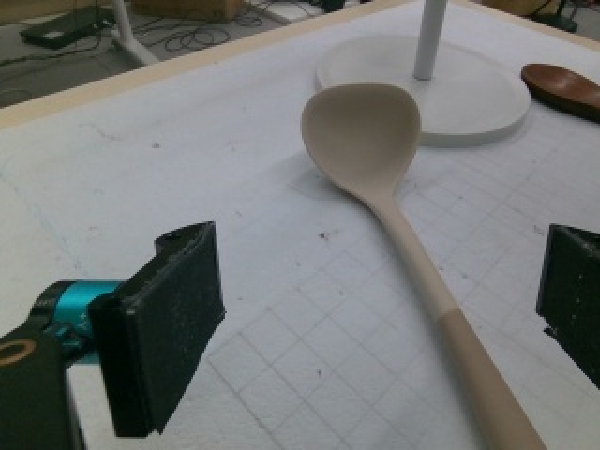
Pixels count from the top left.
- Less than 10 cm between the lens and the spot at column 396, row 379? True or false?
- False
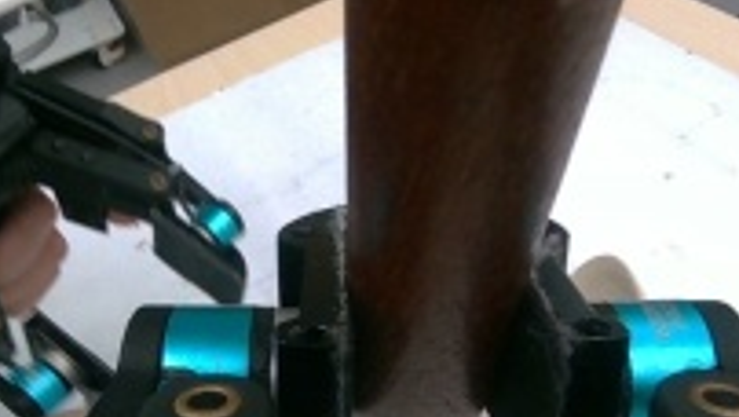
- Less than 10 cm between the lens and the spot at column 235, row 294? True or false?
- False
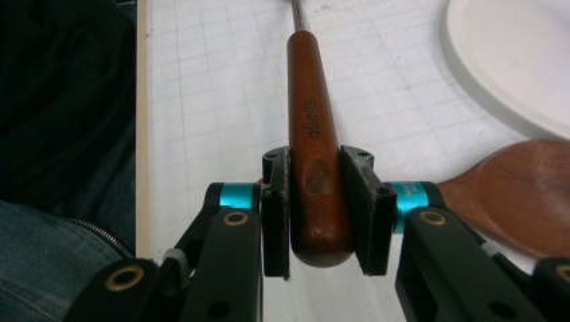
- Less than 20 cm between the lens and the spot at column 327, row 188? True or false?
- True
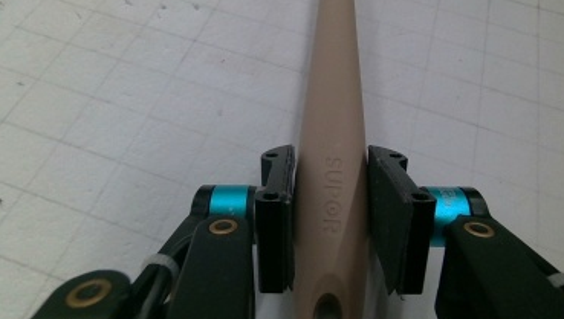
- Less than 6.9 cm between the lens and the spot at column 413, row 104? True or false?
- False
